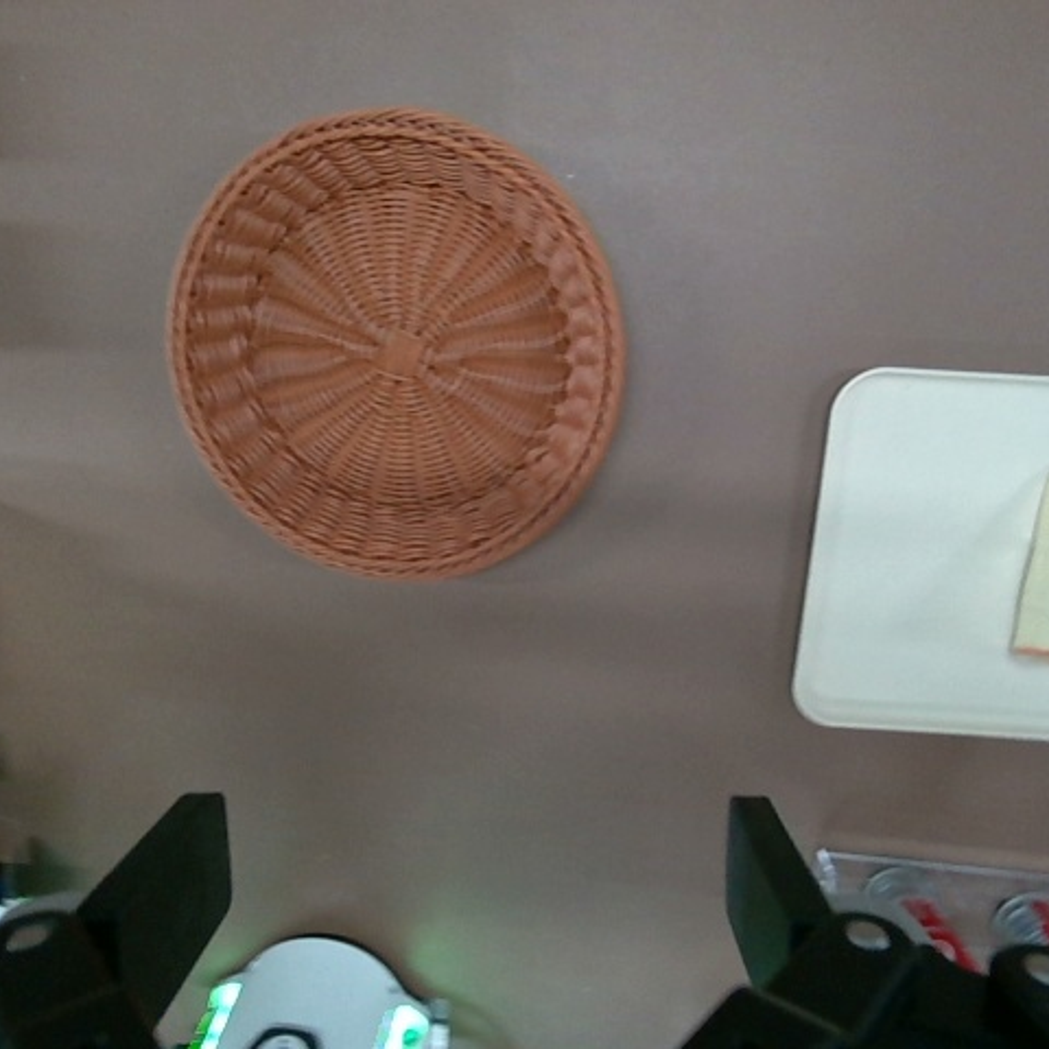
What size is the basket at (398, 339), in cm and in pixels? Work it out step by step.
Real span ≈ 28.9 cm
Edge pixels: (396, 110), (396, 578)
Apparent span = 578 − 110 = 468 px
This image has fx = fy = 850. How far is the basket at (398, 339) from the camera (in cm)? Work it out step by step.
Depth = focal length × real span / apparent span = 850 × 28.9 / 468 = 52.5 cm
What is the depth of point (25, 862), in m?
0.726
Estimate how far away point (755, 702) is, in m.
0.645
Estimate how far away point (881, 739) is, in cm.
64.8
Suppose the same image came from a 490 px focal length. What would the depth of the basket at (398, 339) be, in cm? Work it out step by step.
Depth = focal length × real span / apparent span = 490 × 28.9 / 468 = 30.3 cm
